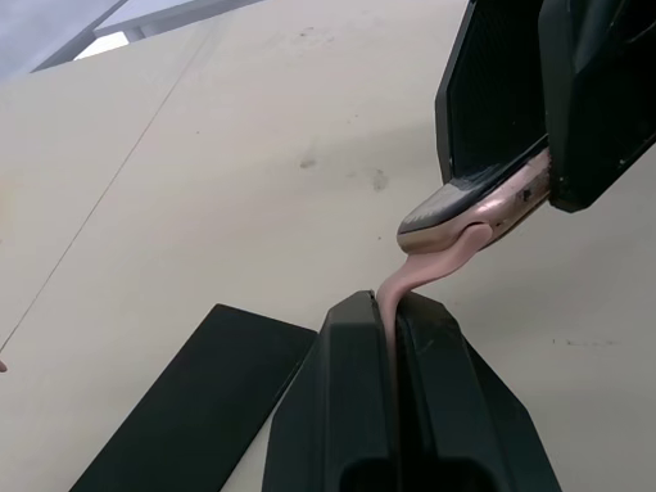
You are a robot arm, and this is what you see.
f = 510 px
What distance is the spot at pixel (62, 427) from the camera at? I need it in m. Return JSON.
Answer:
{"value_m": 0.203}
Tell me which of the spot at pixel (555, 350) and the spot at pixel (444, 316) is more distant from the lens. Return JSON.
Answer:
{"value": "spot at pixel (555, 350)"}
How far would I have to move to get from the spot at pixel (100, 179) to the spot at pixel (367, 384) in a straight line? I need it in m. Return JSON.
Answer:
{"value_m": 0.357}
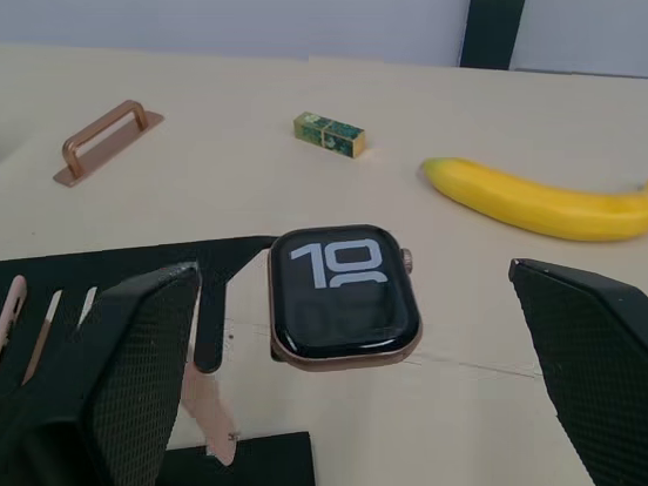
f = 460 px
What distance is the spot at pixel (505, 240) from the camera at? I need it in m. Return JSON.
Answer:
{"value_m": 0.361}
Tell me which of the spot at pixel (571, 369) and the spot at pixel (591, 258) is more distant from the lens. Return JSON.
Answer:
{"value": "spot at pixel (591, 258)"}
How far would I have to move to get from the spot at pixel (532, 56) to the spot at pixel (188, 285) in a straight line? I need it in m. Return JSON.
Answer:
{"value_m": 0.727}
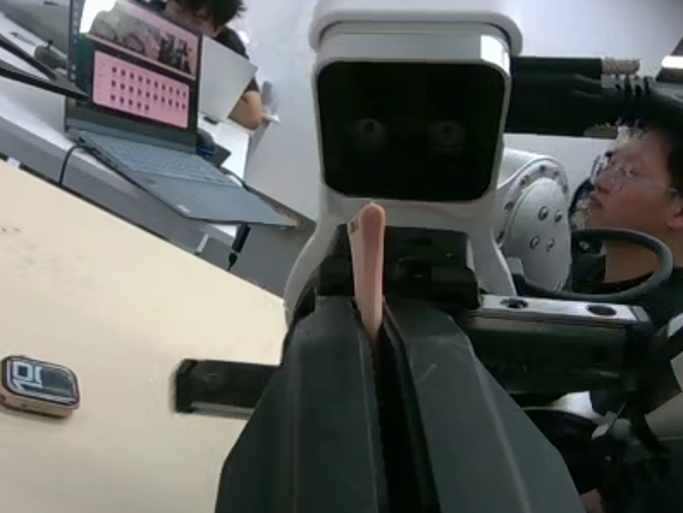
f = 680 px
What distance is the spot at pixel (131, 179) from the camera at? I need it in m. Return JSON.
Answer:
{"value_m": 0.888}
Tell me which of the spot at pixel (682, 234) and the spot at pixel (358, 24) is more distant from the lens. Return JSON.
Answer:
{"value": "spot at pixel (682, 234)"}
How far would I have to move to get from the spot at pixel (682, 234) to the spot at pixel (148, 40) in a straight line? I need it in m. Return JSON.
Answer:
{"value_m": 0.840}
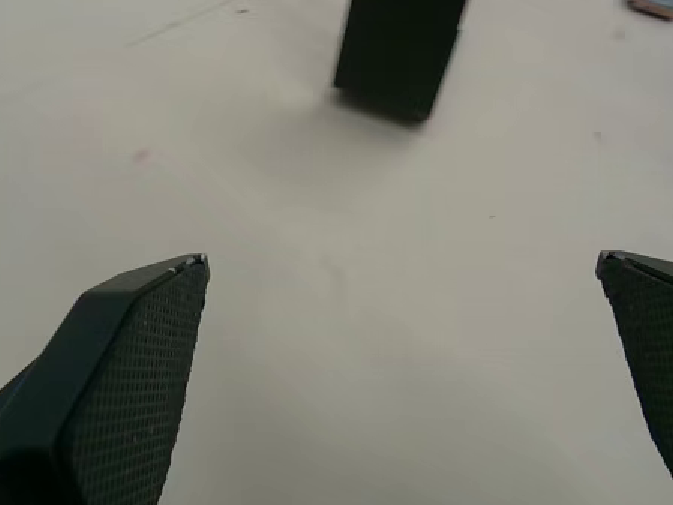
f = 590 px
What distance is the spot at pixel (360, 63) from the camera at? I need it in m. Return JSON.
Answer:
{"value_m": 0.276}
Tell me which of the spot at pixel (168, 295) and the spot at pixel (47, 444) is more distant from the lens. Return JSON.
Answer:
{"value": "spot at pixel (168, 295)"}
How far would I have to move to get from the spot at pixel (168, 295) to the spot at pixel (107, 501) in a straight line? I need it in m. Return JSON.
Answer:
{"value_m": 0.030}
